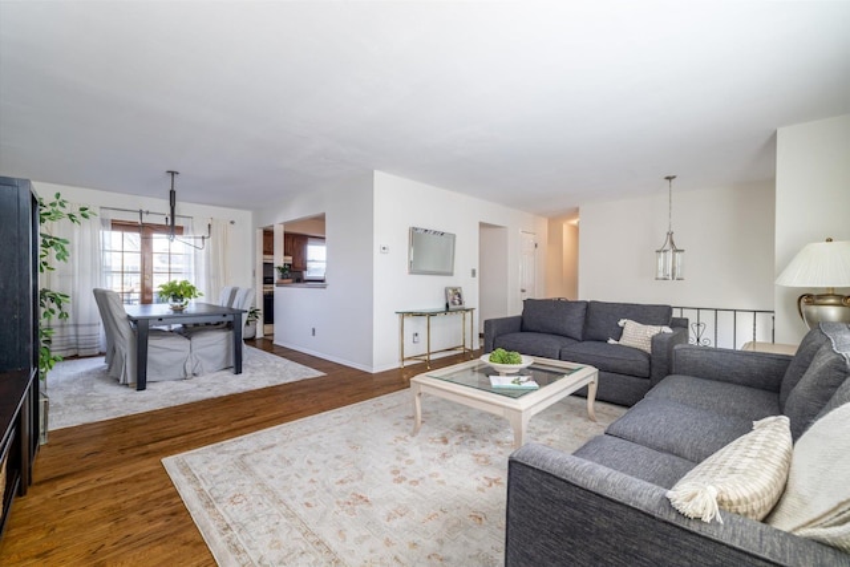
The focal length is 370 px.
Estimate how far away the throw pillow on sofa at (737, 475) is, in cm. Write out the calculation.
Edge pixels: (672, 507), (789, 419)
True span ≈ 31.9 cm
Apparent span = √((789 - 672)² + (507 - 419)²) = 146 px
Distance = focal length × true span / apparent span = 370 × 31.9 / 146 = 80.8 cm
